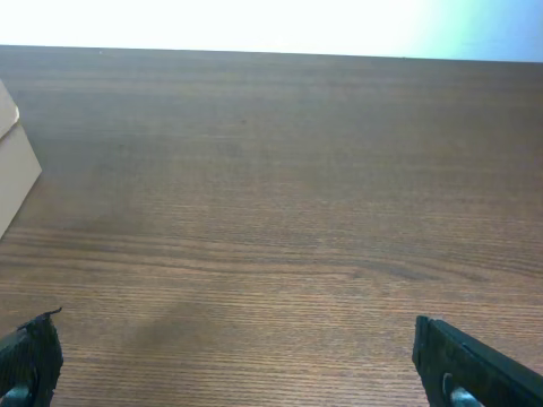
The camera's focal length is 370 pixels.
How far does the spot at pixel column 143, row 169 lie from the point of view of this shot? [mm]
350 mm

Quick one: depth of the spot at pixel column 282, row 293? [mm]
264 mm

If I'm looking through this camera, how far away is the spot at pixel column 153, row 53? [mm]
548 mm

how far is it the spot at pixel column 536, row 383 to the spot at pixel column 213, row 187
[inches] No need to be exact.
12 in

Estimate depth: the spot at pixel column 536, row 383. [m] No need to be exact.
0.07 m

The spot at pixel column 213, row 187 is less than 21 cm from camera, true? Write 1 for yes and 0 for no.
0

